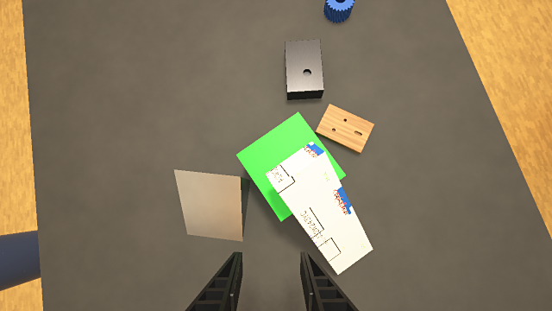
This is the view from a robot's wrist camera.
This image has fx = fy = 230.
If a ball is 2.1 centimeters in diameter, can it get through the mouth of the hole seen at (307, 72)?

no

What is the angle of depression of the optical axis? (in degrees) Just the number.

80

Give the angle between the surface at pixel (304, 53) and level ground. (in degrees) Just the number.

0

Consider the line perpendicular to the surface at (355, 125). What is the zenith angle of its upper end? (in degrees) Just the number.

0

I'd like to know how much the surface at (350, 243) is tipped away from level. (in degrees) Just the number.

41

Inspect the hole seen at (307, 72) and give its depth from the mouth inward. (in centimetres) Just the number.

0.7

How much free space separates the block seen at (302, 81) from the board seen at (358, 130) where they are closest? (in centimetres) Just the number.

1.4

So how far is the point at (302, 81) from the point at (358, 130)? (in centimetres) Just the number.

9.3

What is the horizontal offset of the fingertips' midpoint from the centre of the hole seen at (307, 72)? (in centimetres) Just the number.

19.6

